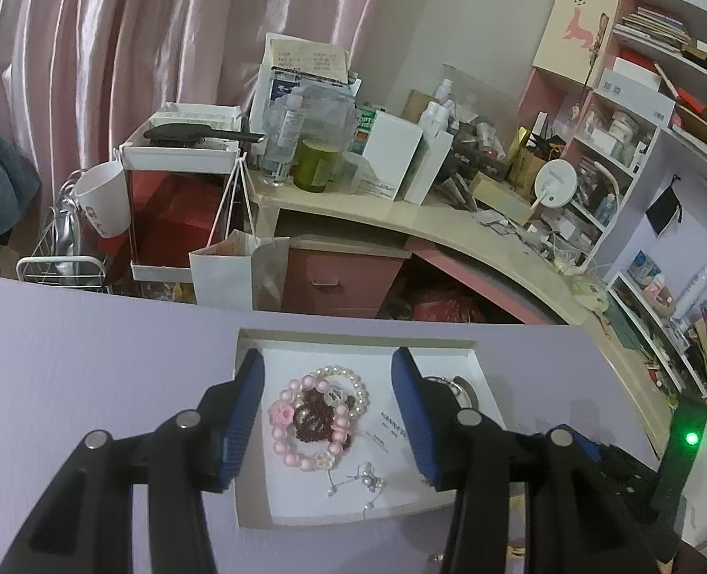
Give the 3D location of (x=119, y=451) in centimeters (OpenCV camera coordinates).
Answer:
(-6.0, 4.4, 6.1)

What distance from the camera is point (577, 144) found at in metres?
0.817

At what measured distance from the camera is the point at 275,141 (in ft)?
1.799

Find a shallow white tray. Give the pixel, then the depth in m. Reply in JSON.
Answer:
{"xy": [255, 509], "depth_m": 0.200}

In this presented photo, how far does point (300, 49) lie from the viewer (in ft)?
1.840

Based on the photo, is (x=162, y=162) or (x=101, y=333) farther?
(x=162, y=162)

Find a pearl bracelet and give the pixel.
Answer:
(345, 374)

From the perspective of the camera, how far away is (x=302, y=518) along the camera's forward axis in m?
0.206

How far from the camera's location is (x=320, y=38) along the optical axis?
0.697 meters

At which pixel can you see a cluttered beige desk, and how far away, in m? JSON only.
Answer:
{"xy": [383, 218], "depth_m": 0.672}

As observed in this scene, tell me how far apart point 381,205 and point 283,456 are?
58.1cm

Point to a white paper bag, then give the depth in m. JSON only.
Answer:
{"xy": [235, 276], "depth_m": 0.547}

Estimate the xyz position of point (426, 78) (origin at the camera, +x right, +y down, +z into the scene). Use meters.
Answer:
(0.242, -0.652, 0.857)

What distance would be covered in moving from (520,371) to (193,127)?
0.702m

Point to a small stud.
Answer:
(433,557)

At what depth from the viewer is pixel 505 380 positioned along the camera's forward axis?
0.401m

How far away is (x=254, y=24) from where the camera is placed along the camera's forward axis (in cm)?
60.7

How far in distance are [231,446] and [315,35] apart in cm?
95.3

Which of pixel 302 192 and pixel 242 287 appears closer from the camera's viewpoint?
pixel 242 287

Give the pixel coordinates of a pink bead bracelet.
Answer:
[286, 433]

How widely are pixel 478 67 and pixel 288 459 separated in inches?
46.33

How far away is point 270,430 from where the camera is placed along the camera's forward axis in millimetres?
257

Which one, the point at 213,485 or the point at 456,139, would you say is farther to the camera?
the point at 456,139
